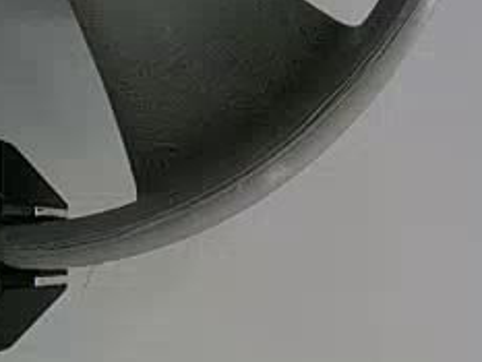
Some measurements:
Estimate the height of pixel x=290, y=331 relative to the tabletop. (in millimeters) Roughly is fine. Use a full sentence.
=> Pixel x=290, y=331 is 0 mm above the tabletop.
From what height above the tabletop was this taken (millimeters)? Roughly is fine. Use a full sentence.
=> The camera is 241 mm above the tabletop.
